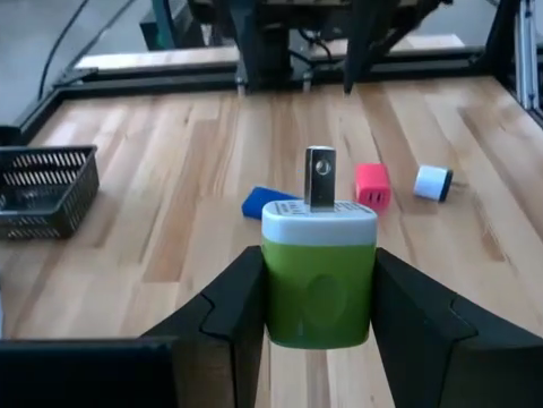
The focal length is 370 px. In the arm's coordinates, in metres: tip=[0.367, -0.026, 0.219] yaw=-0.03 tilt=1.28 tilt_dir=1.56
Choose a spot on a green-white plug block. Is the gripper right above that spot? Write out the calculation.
Green-white plug block: at (319, 278)
Going straight down, the gripper lands at: (315, 271)
Error right in the image ≈ 0.000 m
Error up in the image ≈ -0.017 m
Image right, in the arm's axes = (cos(yaw), sin(yaw)) = (cos(-0.03), sin(-0.03)) = (1.000, -0.030)
Image up, in the arm's axes = (-sin(yaw), cos(yaw)) = (0.030, 1.000)
Move = error right × image right + error up × image up = 0.000 × (1.000, -0.030) + (-0.017) × (0.030, 1.000) = (-0.001, -0.017) m
New position = tip + move = (0.367, -0.026) + (-0.001, -0.017) = (0.366, -0.043) m
Length of the move = √((-0.001)² + (-0.017)²) = 0.017 m
Lined up (within 0.02 m)? 0.017 < 0.02, so yes
